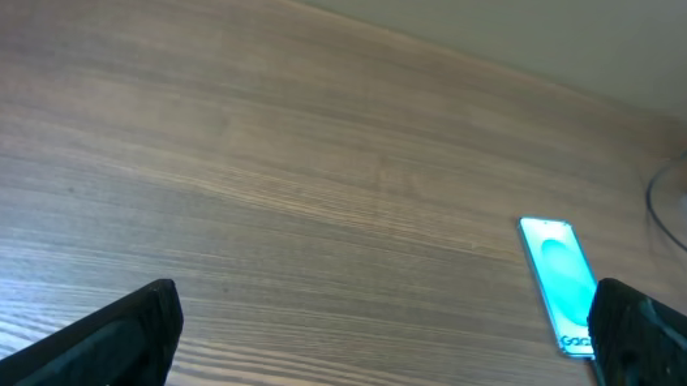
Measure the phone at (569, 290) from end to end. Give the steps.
Actual size ≈ 14.4 cm
Edge pixels: (545, 219), (592, 358)
Apparent size = √((592 − 545)² + (358 − 219)²) = 147 px
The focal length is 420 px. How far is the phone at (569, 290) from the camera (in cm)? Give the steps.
Depth = focal length × actual size / apparent size = 420 × 14.4 / 147 = 41.1 cm
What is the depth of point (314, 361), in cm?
30.4
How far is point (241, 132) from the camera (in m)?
0.432
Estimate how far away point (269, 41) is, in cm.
55.1
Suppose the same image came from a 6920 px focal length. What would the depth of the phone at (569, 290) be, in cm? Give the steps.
Depth = focal length × actual size / apparent size = 6920 × 14.4 / 147 = 677.9 cm
